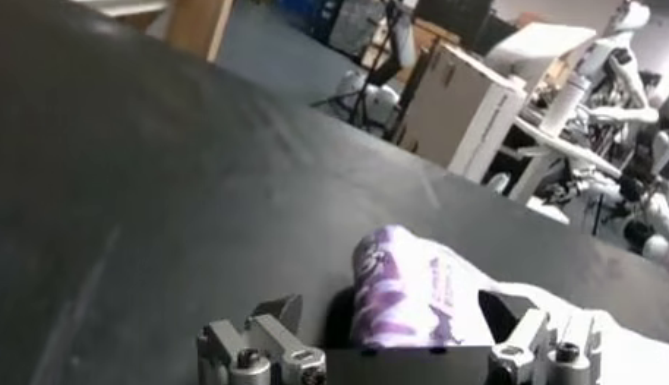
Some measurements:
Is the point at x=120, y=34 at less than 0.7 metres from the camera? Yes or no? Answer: yes
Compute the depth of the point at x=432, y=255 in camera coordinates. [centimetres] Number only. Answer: 27.0
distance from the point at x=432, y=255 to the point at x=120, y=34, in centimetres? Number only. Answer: 45.5
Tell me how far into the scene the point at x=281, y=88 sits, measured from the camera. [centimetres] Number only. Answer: 366.7
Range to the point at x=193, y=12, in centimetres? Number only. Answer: 109.1
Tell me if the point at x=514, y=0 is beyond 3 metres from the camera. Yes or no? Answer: yes
